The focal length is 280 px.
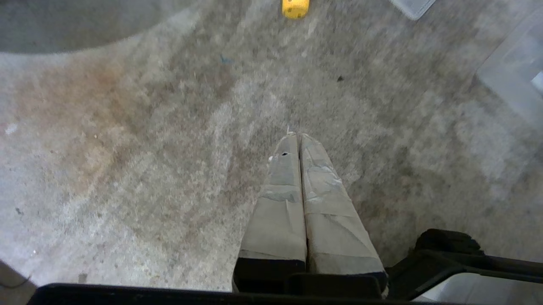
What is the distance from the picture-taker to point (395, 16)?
55.3cm

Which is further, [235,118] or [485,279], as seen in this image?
[235,118]

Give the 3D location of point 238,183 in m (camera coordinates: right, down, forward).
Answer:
(-0.067, 0.054, 0.559)

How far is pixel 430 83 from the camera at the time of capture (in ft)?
1.83

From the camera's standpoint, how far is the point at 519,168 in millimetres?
561

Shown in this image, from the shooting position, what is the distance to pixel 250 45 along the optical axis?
21.79 inches

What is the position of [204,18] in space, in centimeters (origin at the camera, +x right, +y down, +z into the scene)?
(-13.6, -28.3, 55.2)

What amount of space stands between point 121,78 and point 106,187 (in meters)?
0.23

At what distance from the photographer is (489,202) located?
0.56 metres

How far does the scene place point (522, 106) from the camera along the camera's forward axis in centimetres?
55.6

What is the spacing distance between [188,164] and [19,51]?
0.41 m

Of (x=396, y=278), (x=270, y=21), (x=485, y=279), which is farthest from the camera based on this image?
(x=270, y=21)

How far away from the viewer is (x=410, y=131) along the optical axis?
1.832ft

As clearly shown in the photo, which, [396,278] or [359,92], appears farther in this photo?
[359,92]

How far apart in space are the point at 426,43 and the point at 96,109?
68.9 centimetres

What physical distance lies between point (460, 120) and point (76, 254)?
0.84 metres

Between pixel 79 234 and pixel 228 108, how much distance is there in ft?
1.32

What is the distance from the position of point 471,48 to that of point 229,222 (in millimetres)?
612

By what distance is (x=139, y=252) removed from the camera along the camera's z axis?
0.56 m

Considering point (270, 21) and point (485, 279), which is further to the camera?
point (270, 21)

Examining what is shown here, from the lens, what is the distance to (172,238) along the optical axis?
0.56 metres

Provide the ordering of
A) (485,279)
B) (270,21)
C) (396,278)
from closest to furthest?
(485,279) → (396,278) → (270,21)

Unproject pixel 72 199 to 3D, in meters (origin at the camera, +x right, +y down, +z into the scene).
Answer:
(-0.410, 0.087, 0.559)
